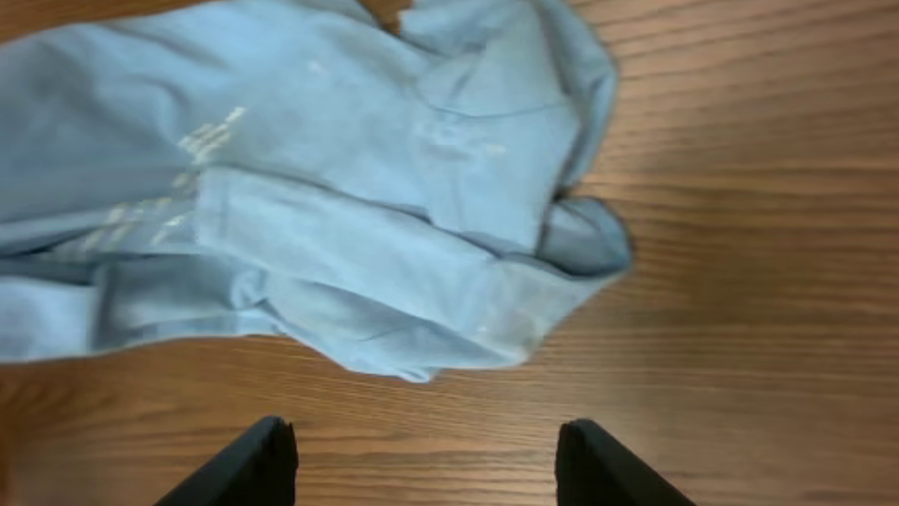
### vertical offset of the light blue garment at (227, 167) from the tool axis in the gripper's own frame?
Down 0.033 metres.

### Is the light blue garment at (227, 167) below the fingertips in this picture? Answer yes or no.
No.

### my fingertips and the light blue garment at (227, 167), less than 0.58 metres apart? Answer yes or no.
Yes.

